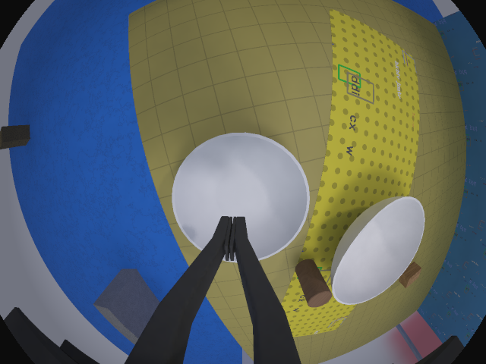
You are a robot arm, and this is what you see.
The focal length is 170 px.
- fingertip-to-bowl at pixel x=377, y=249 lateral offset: 25 cm right
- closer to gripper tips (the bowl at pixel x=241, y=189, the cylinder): the bowl
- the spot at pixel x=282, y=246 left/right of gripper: right
